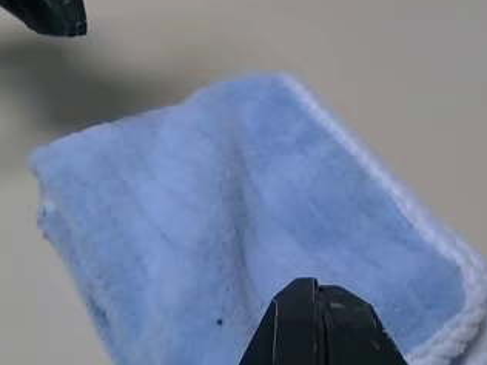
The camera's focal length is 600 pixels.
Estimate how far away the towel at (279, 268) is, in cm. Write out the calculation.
Real size ≈ 12.4 cm
Endpoints: (113, 357), (415, 197)
Size in pixels = sqrt((415 - 113)^2 + (357 - 197)^2) = 342 px
Depth = focal length * real size / size in pixels = 600 * 12.4 / 342 = 21.8 cm
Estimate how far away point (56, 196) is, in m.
0.230
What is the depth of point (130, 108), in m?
0.319
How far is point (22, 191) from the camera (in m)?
0.271
